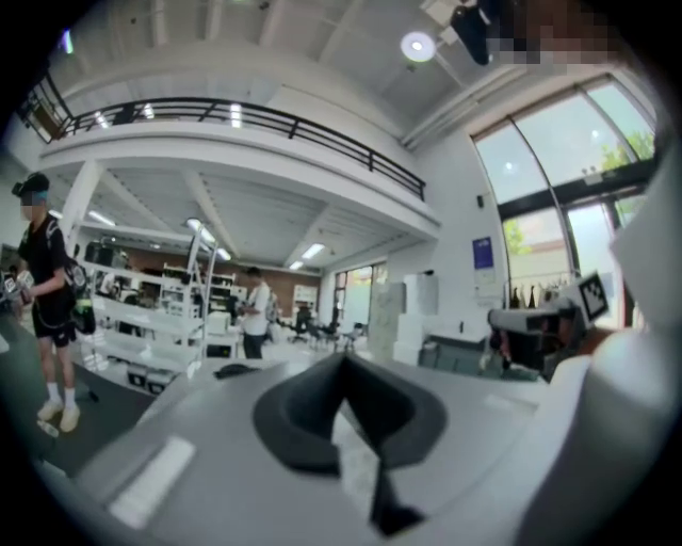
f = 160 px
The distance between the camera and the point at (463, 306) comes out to 2.06 m.
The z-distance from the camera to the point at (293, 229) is 3.34 m.
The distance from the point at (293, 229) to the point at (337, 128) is 2.15 m.
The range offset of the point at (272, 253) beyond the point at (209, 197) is 3.06 m.
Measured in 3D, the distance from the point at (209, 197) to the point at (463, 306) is 4.35 m.
